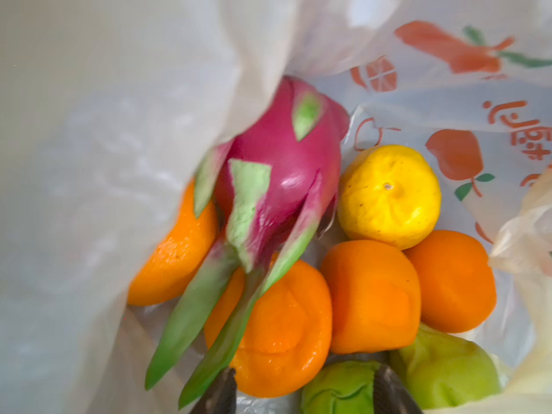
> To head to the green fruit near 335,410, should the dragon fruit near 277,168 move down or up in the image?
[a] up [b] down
b
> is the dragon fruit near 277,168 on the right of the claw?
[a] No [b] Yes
a
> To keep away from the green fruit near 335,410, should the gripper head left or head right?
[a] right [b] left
b
